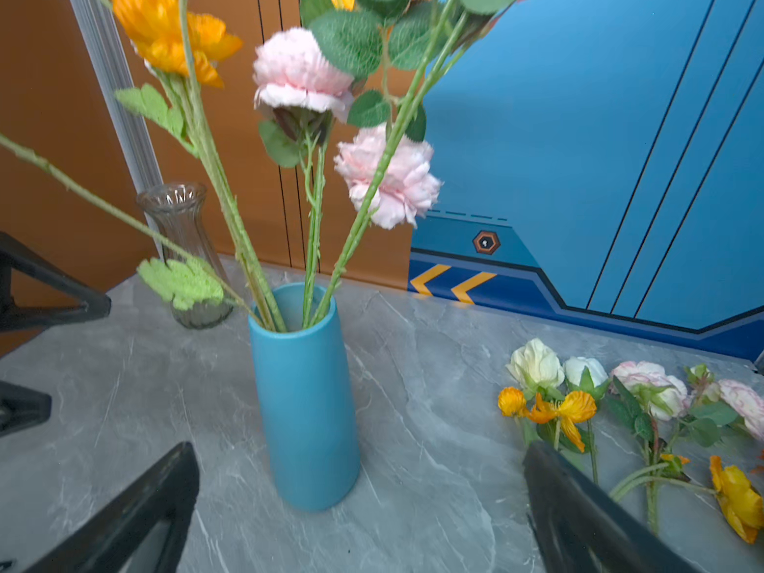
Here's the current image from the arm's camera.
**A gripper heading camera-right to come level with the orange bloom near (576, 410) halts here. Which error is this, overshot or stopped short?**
stopped short

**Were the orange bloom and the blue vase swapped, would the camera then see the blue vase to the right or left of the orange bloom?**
right

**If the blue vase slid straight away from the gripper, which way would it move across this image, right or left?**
left

